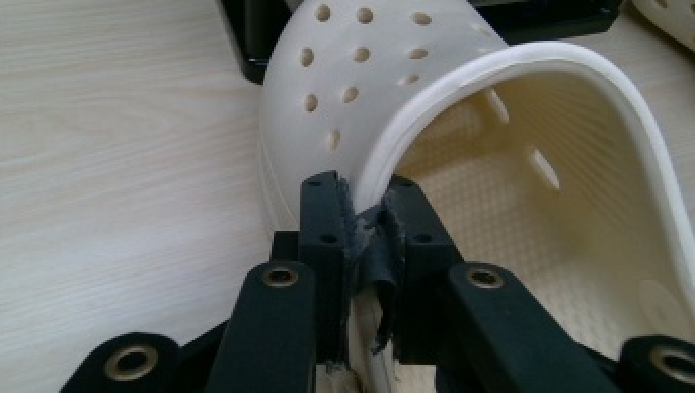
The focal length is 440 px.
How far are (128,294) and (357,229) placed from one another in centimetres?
11.8

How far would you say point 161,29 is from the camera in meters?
0.255

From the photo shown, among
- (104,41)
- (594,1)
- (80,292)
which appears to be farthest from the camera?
(594,1)

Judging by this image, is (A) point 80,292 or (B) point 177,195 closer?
(A) point 80,292

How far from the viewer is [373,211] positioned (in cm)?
9.7

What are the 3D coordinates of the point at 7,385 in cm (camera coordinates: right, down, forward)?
(-11.6, 6.5, 14.3)

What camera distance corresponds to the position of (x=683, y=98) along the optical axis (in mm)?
295

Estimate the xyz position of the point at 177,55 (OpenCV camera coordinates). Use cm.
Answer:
(-9.8, -8.1, 24.4)

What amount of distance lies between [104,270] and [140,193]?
0.125ft

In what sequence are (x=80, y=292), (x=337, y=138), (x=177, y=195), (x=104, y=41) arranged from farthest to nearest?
(x=104, y=41)
(x=177, y=195)
(x=80, y=292)
(x=337, y=138)

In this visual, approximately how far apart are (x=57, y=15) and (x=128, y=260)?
17.5cm

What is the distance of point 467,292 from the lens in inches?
2.72

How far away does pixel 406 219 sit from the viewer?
87mm

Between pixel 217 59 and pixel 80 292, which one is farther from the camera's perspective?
pixel 217 59

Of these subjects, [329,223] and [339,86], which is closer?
[329,223]

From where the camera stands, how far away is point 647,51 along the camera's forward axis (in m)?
0.320

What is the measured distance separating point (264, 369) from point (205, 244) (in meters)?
0.140

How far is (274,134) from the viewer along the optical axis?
0.163 meters

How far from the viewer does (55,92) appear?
0.216 m

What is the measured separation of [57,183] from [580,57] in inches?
8.01

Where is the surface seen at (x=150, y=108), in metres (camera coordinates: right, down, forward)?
(-0.102, -0.046, 0.220)

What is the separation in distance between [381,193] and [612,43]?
0.304 meters

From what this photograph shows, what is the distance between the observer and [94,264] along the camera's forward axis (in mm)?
171
